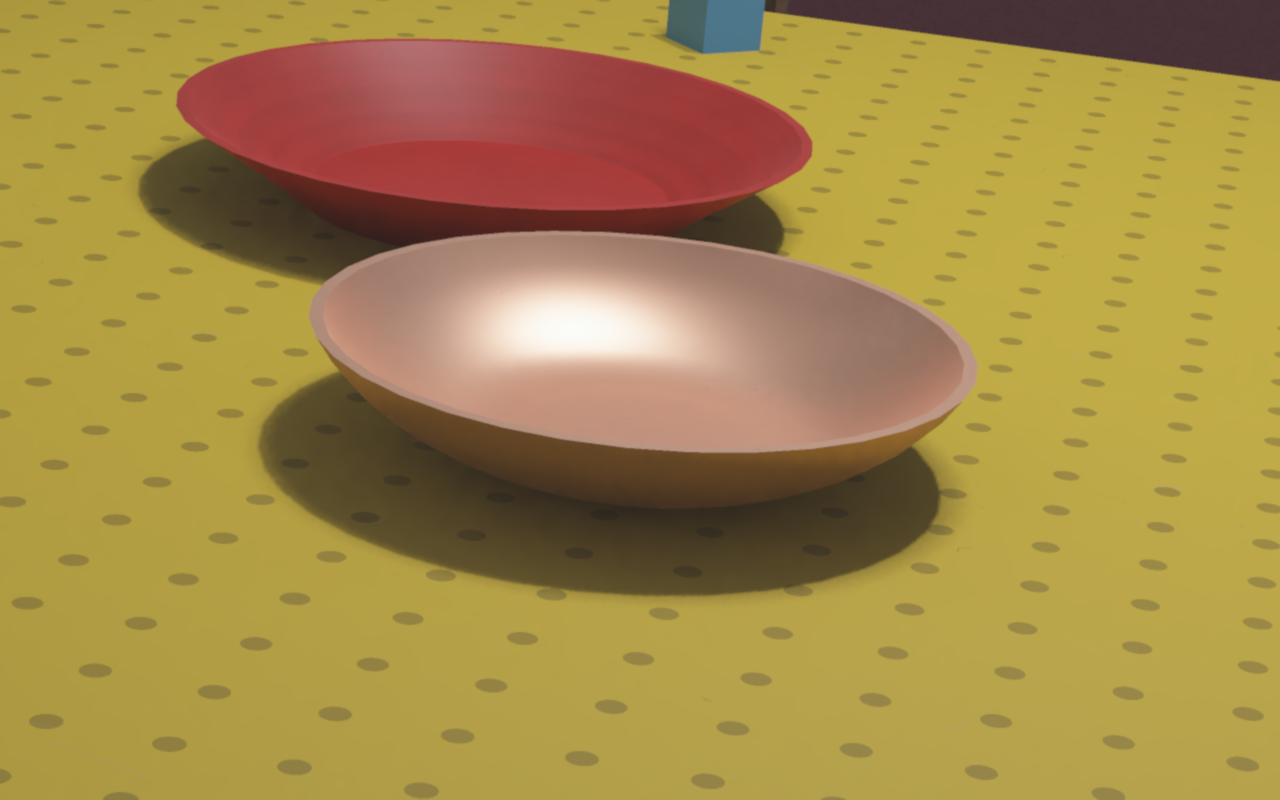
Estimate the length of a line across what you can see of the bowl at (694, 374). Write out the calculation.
Physical size ≈ 13.7 cm
Edge pixels: (323, 347), (966, 395)
Size in pixels = √((966 - 323)² + (395 - 347)²) = 645 px
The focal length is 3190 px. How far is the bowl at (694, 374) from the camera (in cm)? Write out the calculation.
Depth = focal length · physical size / size in pixels = 3190 · 13.7 / 645 = 67.8 cm
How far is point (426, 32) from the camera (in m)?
1.06
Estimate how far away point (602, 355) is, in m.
0.75
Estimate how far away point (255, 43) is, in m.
1.03
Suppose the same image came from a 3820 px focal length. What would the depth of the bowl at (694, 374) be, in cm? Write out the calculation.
Depth = focal length · physical size / size in pixels = 3820 · 13.7 / 645 = 81.1 cm
